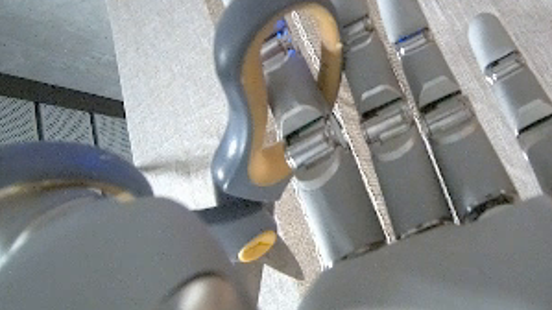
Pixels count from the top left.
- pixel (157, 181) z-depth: 2.7ft.
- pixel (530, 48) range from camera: 1.7ft.
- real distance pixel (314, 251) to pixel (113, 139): 4.4ft.
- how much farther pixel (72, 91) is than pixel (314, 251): 3.7ft.
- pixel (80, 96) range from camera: 5.9ft.
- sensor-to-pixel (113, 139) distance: 5.9ft.
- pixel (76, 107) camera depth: 5.8ft.
